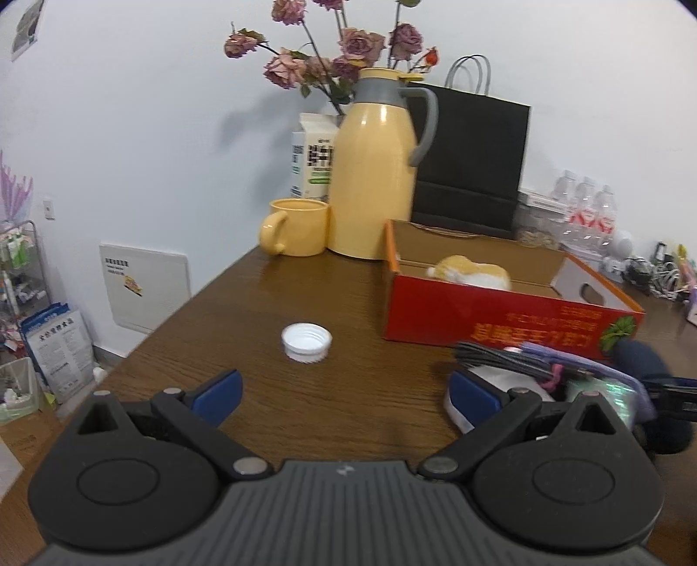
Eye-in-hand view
Relative to the red cardboard box at 560,305, the yellow-and-white plush toy at 478,272 is, in the camera's directions, 5.8 centimetres to the left, 3.6 centimetres up and 8.8 centimetres forward.
The white bottle cap at 306,342, when compared with the yellow-and-white plush toy in the photo, sits on the left.
